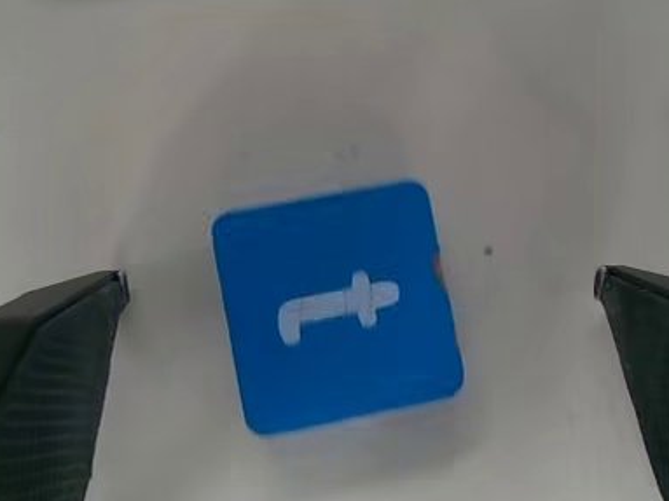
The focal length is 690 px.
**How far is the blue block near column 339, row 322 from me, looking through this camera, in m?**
about 0.090 m

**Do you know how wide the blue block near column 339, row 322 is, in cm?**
about 2.9 cm

